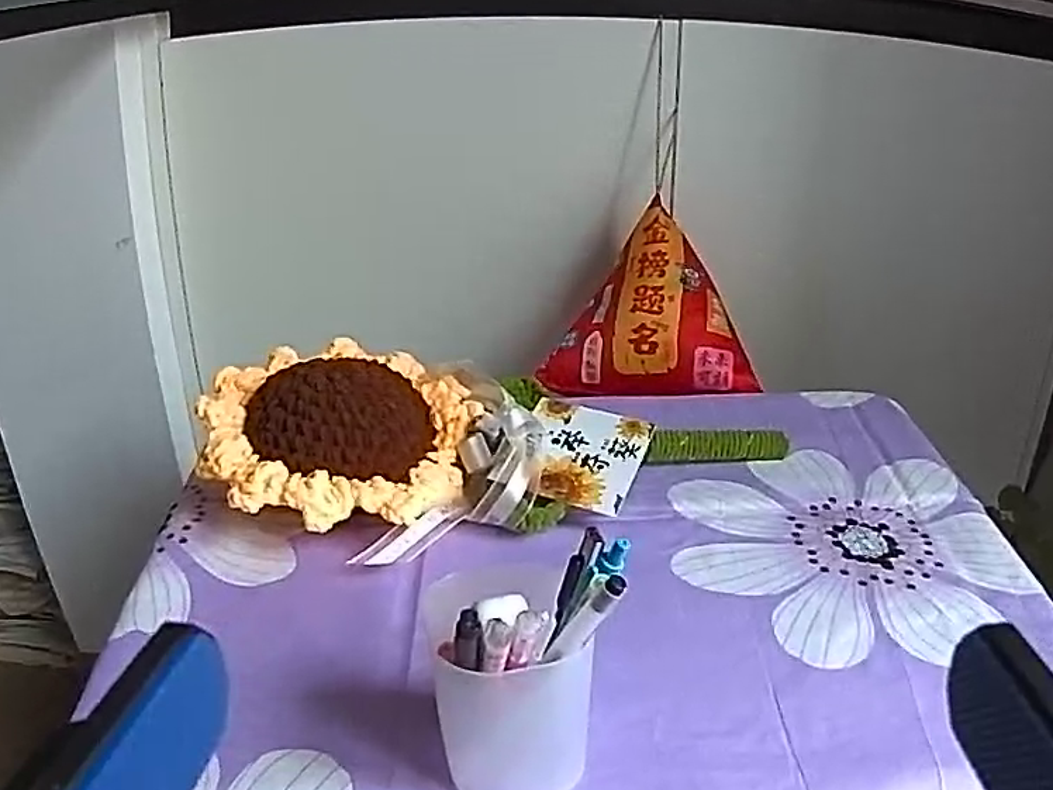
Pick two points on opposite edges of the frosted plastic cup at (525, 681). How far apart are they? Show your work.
Real size ≈ 6.6 cm
Opposite edges: (437, 699), (592, 668)
Size in pixels = sqrt((592 - 437)^2 + (699 - 668)^2) = 158 px
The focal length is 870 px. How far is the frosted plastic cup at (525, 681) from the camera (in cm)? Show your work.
Distance = focal length * real size / size in pixels = 870 * 6.6 / 158 = 36.3 cm
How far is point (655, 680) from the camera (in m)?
0.45
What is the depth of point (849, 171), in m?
0.89
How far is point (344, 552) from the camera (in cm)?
53.6
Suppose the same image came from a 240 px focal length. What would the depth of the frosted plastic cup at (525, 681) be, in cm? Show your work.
Distance = focal length * real size / size in pixels = 240 * 6.6 / 158 = 10.0 cm
